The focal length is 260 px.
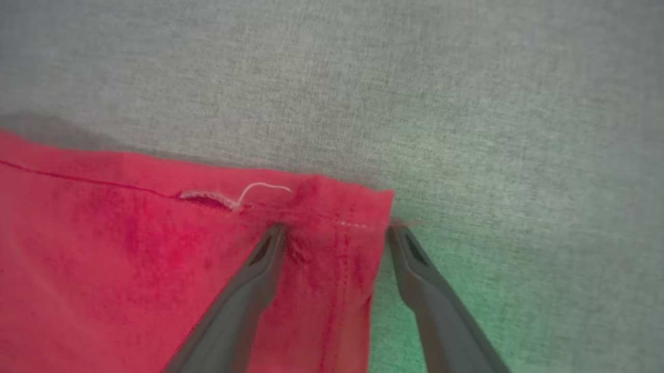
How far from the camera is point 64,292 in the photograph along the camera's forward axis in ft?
0.339

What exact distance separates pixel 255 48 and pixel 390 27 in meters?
0.063

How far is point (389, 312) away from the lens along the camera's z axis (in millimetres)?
100

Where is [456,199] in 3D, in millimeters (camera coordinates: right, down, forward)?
(53, 5, 107)

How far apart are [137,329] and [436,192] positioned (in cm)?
13.7

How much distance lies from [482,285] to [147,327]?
0.456ft

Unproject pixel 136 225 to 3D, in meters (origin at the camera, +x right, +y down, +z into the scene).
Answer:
(-0.082, 0.016, 0.105)

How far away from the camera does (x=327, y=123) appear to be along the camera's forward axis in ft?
0.366

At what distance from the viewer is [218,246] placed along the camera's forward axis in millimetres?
102

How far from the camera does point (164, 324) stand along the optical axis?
101 mm

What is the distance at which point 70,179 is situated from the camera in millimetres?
109

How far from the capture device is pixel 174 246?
10.3 cm

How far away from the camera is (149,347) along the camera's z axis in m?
0.102

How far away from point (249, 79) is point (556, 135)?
13.8cm

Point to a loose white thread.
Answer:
[259, 184]
